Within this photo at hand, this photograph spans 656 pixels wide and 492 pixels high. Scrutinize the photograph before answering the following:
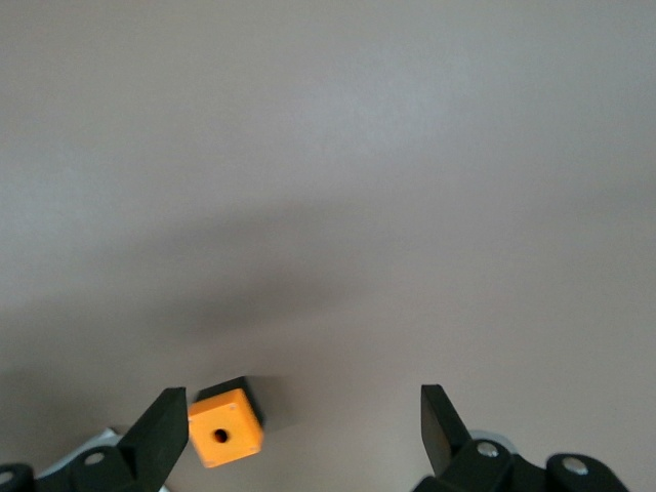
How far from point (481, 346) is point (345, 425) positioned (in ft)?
0.727

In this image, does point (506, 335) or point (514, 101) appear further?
point (506, 335)

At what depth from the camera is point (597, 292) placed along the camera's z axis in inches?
20.67

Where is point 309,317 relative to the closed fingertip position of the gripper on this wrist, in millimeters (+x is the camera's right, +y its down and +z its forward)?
(-18, 33, 366)

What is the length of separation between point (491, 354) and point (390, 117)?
1.133ft

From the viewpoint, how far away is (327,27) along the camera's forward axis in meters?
0.450

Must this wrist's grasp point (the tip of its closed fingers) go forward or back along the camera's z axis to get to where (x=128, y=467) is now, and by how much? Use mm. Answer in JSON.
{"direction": "back", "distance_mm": 59}

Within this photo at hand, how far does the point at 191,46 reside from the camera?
0.454 meters

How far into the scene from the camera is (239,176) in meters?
0.488

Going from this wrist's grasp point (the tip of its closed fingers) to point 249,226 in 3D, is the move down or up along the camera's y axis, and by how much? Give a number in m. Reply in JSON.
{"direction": "up", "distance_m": 0.087}

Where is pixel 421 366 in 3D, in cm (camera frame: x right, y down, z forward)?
(12.6, 16.4, 54.8)

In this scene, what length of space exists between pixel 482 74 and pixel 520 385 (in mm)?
419

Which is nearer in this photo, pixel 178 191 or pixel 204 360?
pixel 178 191

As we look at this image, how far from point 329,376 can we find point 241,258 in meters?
0.204

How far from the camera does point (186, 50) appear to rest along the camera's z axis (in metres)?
0.455

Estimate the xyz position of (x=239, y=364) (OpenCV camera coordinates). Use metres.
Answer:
(-0.125, 0.161, 0.545)

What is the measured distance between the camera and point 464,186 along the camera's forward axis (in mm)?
492

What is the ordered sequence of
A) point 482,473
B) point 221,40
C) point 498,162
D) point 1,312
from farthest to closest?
1. point 1,312
2. point 498,162
3. point 221,40
4. point 482,473

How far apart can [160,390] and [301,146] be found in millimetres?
388

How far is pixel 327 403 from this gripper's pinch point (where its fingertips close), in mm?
427

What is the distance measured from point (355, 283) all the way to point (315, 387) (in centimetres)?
16.3

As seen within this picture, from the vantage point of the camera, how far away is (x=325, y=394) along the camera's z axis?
1.825ft

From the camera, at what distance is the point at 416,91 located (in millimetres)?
467

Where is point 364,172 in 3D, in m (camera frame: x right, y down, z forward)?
(0.042, -0.092, 0.488)

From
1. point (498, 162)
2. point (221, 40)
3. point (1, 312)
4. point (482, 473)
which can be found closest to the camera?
point (482, 473)

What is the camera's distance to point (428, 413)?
0.139m

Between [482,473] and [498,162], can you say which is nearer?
[482,473]
